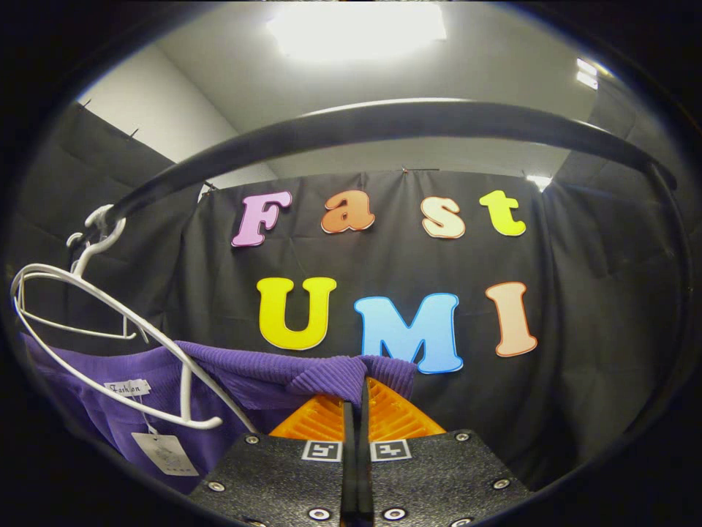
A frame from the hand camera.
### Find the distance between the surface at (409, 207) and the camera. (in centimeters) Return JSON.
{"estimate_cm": 93.2}

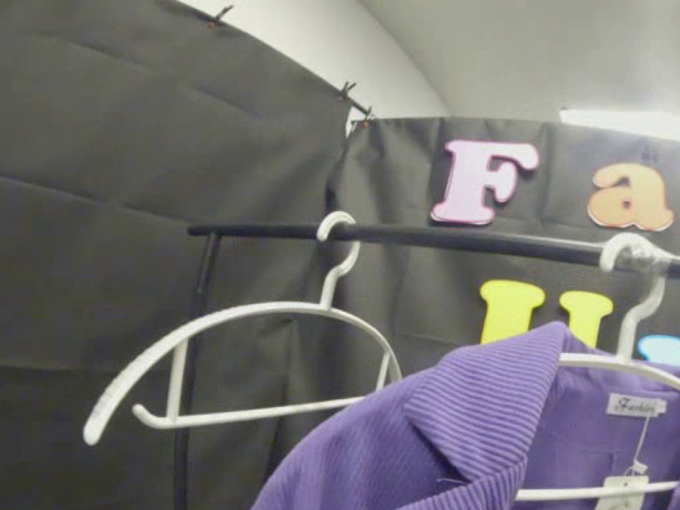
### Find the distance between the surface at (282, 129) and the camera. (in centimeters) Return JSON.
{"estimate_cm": 125.0}

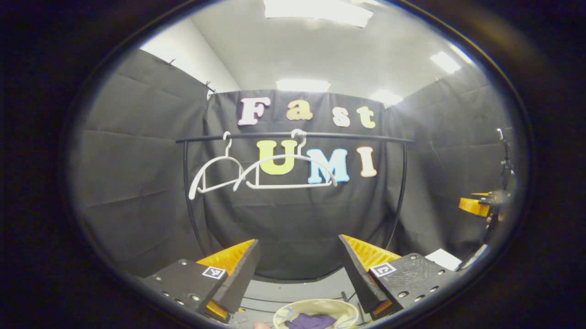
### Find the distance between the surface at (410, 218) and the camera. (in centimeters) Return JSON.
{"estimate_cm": 81.9}

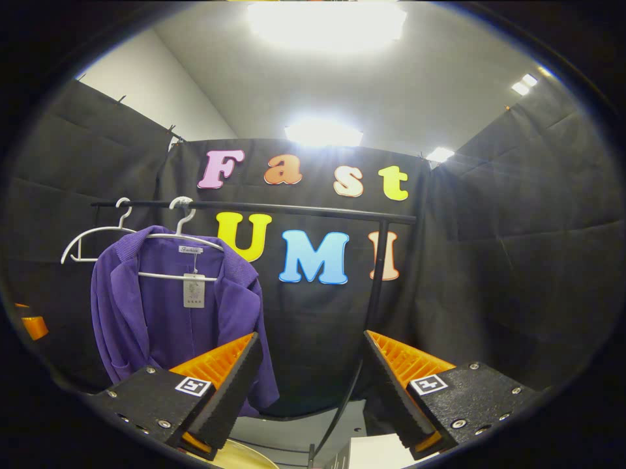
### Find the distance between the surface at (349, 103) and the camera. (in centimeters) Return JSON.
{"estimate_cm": 210.5}

